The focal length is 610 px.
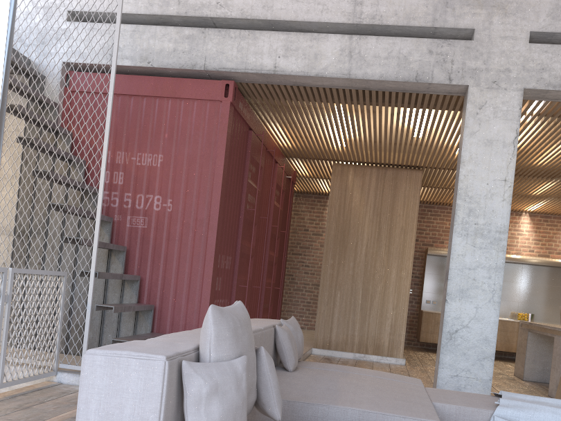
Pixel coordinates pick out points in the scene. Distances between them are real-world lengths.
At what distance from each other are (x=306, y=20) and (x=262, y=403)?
15.5ft

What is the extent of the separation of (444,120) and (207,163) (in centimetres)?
294

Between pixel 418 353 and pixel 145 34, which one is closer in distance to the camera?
pixel 145 34

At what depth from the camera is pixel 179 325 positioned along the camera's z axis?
6449mm

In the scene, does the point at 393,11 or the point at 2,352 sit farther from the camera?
the point at 393,11

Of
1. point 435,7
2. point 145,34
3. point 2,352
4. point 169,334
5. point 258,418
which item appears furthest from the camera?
point 145,34

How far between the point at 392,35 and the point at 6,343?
188 inches

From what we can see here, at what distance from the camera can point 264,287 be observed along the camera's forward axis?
931 cm

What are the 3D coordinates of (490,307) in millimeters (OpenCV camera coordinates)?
(2056, 941, 5835)

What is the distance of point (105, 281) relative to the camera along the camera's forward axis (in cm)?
652

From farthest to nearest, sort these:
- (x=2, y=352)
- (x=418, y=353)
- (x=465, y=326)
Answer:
(x=418, y=353)
(x=465, y=326)
(x=2, y=352)

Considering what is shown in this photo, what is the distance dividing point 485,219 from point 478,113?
3.42ft

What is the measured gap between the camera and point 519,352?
31.3 feet

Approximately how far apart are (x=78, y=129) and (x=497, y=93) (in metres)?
4.44

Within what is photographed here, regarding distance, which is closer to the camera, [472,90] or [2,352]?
[2,352]

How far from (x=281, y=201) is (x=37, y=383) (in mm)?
5583

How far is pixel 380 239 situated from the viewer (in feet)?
32.7

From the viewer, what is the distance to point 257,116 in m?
8.33

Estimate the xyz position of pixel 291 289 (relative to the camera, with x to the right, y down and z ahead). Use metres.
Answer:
(0.27, 1.85, 14.08)

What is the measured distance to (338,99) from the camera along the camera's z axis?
23.5 feet

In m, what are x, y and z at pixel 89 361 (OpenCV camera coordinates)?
(-0.71, 0.56, 2.22)

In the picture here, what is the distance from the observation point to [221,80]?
671 cm

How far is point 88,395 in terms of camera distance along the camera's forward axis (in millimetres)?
2199
